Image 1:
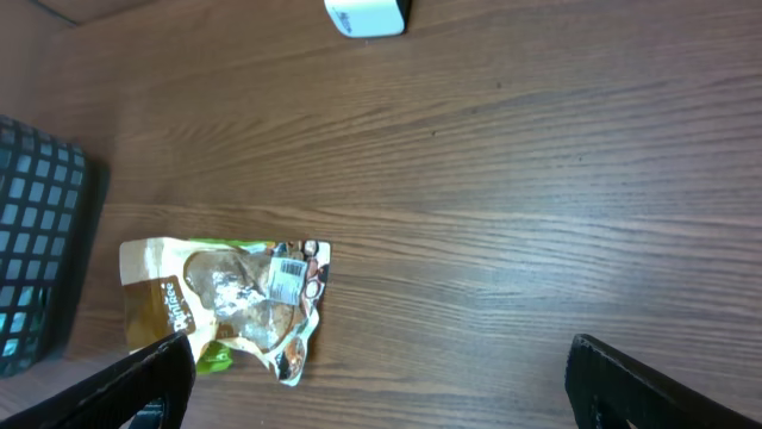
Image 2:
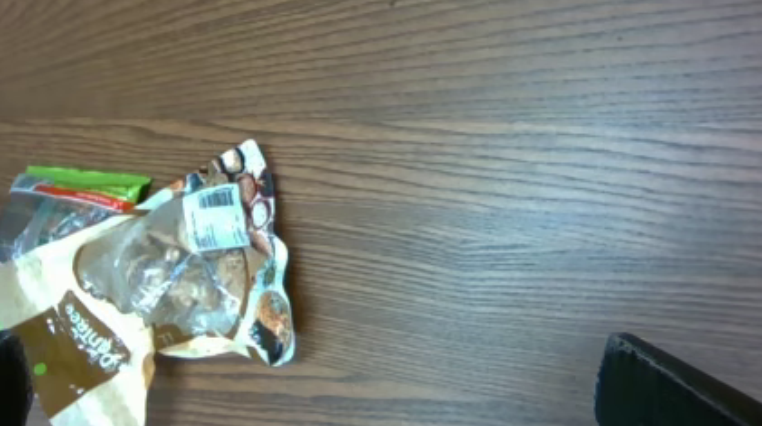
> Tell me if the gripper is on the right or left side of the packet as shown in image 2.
Right
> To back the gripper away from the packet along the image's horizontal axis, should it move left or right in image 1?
Right
